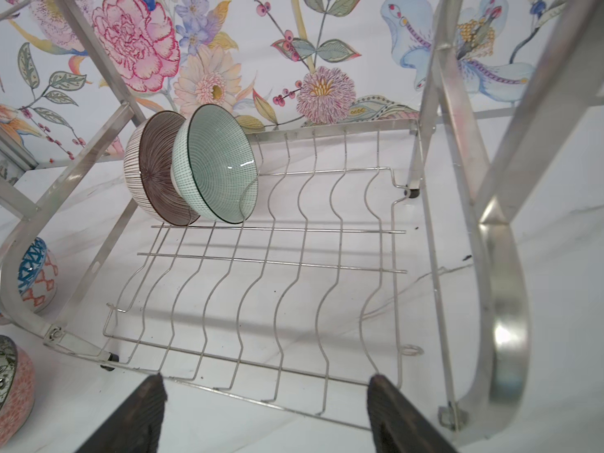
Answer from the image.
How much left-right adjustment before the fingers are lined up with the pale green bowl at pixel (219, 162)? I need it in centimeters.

About 4.5 centimetres left.

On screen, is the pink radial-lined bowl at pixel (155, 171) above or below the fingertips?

In the picture, the pink radial-lined bowl at pixel (155, 171) is above the fingertips.

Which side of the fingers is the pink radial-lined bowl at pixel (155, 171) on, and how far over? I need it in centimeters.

Roughly 10.0 centimetres left for the pink radial-lined bowl at pixel (155, 171).

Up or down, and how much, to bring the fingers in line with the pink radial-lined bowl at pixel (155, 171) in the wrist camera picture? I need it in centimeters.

Jog 1.7 centimetres up.

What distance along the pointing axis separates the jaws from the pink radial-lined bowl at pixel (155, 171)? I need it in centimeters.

About 20.6 centimetres along the axis.

